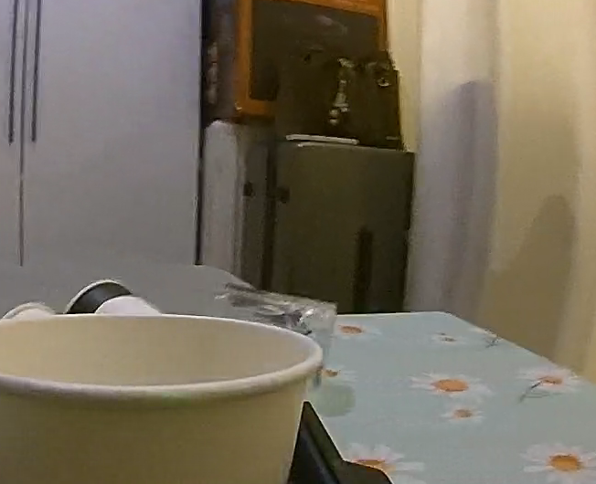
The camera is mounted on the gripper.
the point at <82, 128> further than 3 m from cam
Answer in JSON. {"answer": false}
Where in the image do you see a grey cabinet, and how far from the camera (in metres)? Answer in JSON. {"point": [332, 217], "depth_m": 1.23}
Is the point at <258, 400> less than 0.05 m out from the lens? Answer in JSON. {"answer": false}
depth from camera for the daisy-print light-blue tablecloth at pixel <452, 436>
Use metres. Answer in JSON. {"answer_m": 0.34}
